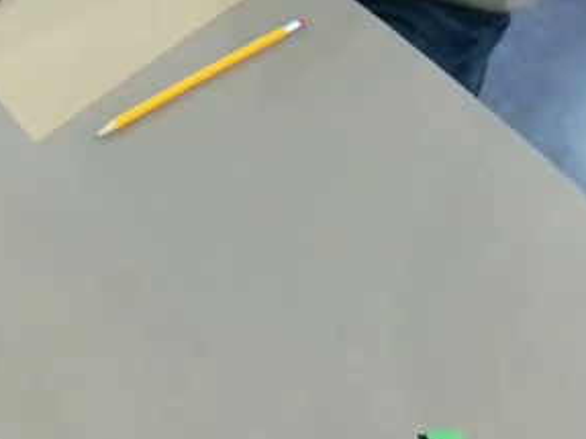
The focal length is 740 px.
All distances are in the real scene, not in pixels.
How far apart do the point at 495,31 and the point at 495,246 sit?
1.403 ft

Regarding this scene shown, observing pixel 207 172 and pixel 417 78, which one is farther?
pixel 417 78

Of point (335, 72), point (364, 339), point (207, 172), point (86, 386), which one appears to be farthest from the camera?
point (335, 72)

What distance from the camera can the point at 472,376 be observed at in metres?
0.461

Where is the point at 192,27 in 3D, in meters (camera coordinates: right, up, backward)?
(-0.075, 0.148, -0.555)

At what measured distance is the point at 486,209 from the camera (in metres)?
0.512

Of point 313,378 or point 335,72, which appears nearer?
point 313,378

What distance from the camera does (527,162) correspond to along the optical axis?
0.531m

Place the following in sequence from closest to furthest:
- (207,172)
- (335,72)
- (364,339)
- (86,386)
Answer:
(86,386) < (364,339) < (207,172) < (335,72)

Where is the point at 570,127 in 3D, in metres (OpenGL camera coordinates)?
(0.652, 0.216, -1.655)

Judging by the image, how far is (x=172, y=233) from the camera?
48.3cm

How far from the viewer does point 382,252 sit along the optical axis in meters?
0.491

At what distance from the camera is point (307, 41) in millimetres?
558

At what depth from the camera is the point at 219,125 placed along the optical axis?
1.706 ft

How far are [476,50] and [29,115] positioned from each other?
529 millimetres

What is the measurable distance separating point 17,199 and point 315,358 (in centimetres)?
22.7

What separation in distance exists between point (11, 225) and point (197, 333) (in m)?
0.147

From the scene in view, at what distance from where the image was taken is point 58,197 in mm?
487

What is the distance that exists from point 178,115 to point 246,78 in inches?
2.29

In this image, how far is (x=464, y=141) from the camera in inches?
20.99

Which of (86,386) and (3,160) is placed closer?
(86,386)

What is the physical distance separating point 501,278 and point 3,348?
13.00 inches

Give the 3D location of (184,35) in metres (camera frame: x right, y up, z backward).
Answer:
(-0.081, 0.140, -0.551)
